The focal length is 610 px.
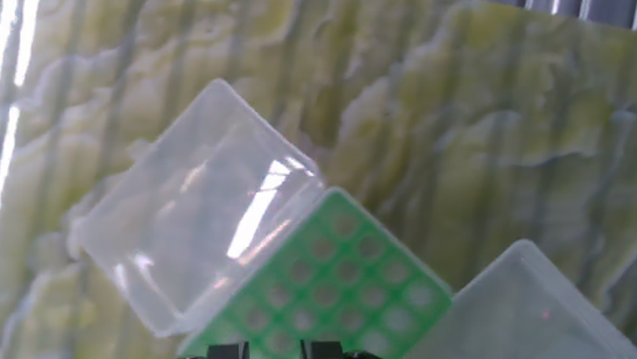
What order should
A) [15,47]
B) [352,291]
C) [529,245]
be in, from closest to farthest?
[352,291] → [529,245] → [15,47]

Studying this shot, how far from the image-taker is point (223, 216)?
1.466ft

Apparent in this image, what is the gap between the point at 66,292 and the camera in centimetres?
44.7

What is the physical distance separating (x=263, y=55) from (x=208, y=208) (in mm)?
119

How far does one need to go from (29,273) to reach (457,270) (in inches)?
12.35

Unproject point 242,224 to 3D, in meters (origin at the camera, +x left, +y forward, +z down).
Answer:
(0.056, 0.447, 0.033)

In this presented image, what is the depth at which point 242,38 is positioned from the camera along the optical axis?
44.9cm

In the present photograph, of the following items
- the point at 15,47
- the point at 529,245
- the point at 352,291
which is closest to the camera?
the point at 352,291

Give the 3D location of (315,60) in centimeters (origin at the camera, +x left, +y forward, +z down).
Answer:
(0.2, 45.0, -8.7)

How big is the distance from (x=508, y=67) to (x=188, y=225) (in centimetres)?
25.8

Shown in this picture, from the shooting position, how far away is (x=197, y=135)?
1.468 ft

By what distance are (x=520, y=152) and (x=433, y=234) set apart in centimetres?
8.6

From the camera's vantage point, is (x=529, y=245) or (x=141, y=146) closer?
(x=529, y=245)

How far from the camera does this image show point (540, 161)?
453 millimetres

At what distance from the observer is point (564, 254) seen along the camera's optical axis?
45.3cm

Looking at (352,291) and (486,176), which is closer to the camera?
(352,291)

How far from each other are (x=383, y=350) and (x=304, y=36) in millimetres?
237

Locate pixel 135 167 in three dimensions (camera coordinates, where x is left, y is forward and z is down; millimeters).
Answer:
(134, 447, -9)

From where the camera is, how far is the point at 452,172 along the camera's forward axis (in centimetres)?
45.2

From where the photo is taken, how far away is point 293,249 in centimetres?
31.5

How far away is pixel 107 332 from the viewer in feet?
1.467

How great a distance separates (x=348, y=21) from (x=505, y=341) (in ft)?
0.839
